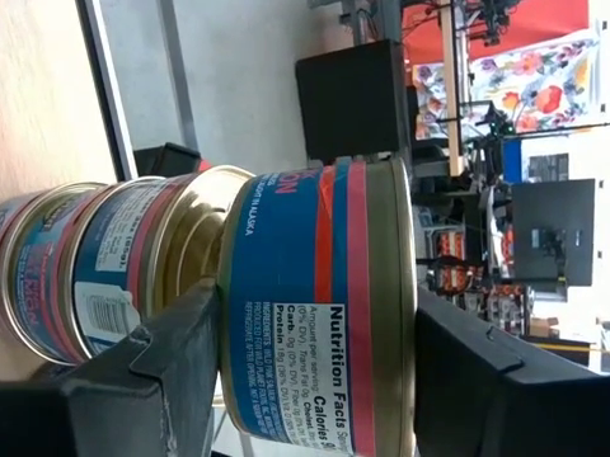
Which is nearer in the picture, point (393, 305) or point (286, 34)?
point (393, 305)

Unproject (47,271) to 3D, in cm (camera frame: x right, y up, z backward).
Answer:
(-9.2, -1.5, -14.0)

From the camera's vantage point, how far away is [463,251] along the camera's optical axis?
313.8 centimetres

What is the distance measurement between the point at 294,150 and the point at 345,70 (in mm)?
521

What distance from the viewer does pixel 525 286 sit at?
2.710m

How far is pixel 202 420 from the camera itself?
0.079 m

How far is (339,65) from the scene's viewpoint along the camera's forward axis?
2.328 m

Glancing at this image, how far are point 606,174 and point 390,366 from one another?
483.1 cm

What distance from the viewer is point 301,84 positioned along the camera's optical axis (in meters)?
2.448

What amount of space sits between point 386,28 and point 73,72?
256.7 cm

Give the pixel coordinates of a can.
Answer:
(317, 305)

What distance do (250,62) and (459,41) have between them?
123.1 cm

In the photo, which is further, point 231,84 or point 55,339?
point 231,84

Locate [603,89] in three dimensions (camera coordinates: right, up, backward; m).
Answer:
(2.563, 1.203, -3.773)

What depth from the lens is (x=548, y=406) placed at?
5.4 centimetres

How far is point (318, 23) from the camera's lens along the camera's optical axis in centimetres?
278.4

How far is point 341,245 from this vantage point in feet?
0.298

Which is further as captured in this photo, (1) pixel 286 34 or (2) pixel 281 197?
(1) pixel 286 34
